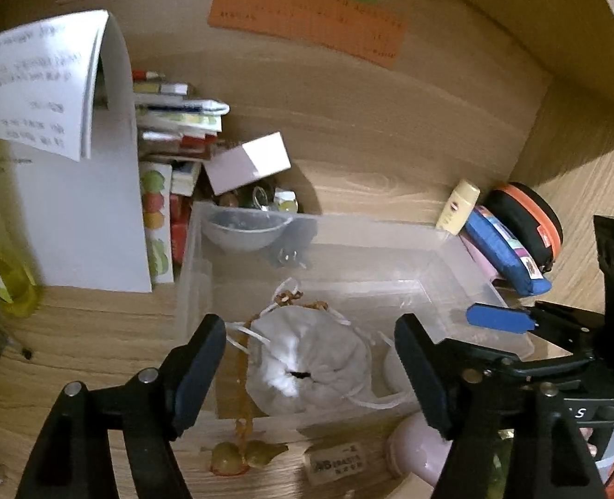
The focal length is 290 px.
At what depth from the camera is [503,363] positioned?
0.117 meters

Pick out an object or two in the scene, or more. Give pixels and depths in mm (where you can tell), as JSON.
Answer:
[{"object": "small tag", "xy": [334, 462], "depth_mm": 144}, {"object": "pink box", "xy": [248, 163], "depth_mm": 233}, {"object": "clear plastic bin", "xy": [200, 269]}, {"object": "white drawstring pouch", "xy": [311, 362], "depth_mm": 135}]

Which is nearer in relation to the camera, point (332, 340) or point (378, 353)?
point (332, 340)

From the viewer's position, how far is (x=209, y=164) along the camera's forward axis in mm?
225

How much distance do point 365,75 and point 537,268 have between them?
1.200 ft

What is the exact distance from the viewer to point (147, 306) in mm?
211

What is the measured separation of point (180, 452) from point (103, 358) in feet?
0.296

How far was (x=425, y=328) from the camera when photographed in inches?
10.55

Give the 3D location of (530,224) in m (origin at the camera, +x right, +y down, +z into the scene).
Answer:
(0.334, -0.035, 0.330)

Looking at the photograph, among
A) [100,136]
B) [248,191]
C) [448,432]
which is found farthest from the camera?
[248,191]

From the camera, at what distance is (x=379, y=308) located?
10.89 inches

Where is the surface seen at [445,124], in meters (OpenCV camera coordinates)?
(0.190, -0.171, 0.333)

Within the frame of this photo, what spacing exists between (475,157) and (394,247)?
25.3 centimetres

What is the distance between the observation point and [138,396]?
0.062 m

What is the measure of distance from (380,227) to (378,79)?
6.87 inches

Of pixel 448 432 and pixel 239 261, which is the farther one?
pixel 239 261

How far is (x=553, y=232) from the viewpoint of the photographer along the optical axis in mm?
306

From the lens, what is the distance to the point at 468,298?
248 mm
